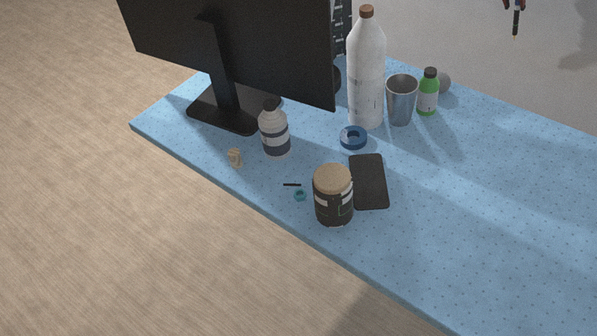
> Along the viewing direction, how far away is the bottle at column 428, row 93?
A) 31.2 centimetres B) 61.7 centimetres C) 121.9 centimetres D) 15.8 centimetres
C) 121.9 centimetres
> Quick one: depth of the nut at column 300, row 197?
A) 234.8 centimetres B) 112.3 centimetres
B) 112.3 centimetres
> Taking the point at column 250, row 2 as the closer one, how much farther is the point at column 344, row 325?
A) 26.2 centimetres B) 17.3 centimetres C) 39.6 centimetres D) 60.0 centimetres
D) 60.0 centimetres
> Estimate how far from the lens the point at column 378, row 155 is.
A) 199.4 centimetres B) 71.2 centimetres C) 119.2 centimetres
C) 119.2 centimetres
> How far from the camera would you say the cup at column 398, row 101 is?
A) 72.0 centimetres B) 118.7 centimetres
B) 118.7 centimetres
> If I'm looking through this camera, how far away is the point at column 304, row 93?
A) 211.9 centimetres B) 117.7 centimetres
B) 117.7 centimetres
> What's the distance from my viewpoint to the point at column 7, row 321?
A) 178.9 centimetres B) 264.6 centimetres C) 579.1 centimetres D) 391.4 centimetres
A) 178.9 centimetres
